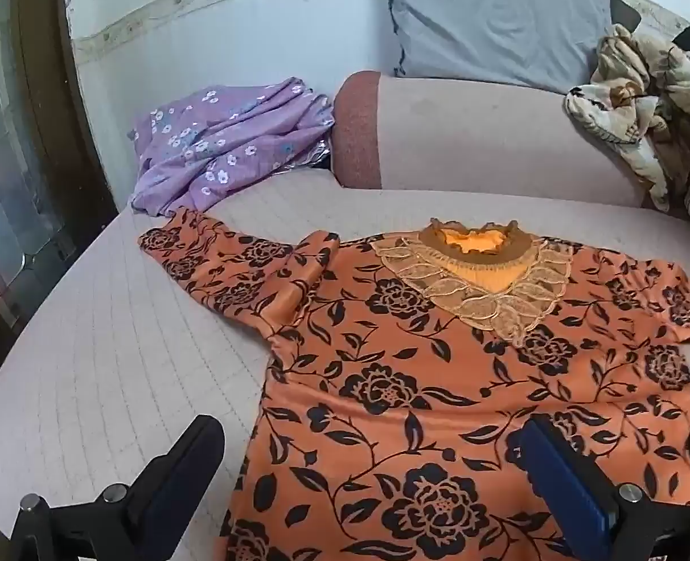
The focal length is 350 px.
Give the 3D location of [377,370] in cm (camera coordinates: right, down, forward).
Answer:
(3.0, 8.2, 31.2)

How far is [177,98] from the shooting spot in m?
0.870

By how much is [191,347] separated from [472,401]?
0.299 metres

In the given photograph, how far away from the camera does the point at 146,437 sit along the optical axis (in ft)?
0.882

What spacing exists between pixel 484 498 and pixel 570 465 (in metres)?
0.175

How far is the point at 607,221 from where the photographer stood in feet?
1.735

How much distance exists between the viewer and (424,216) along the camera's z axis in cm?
56.2

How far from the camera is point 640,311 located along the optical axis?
1.070ft

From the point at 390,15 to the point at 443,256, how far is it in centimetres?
64.8

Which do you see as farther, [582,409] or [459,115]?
[459,115]

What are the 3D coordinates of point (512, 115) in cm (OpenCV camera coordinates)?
(33.0, -34.7, 59.7)

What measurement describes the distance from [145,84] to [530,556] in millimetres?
1301

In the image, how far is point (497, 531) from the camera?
17.8 cm

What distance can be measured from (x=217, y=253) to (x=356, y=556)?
0.429m

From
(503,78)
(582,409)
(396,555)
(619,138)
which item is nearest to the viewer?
(396,555)

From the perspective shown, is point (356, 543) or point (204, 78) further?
point (204, 78)

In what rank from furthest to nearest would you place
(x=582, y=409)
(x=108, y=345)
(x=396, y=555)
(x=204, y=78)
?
(x=204, y=78)
(x=108, y=345)
(x=582, y=409)
(x=396, y=555)

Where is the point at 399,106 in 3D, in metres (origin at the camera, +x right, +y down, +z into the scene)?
(0.102, -0.351, 0.634)

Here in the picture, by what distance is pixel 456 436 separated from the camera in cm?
23.6

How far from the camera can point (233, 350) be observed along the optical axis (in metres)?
0.354

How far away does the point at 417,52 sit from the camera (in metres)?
0.658

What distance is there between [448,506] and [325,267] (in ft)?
0.960

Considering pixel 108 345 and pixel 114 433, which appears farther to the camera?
pixel 108 345
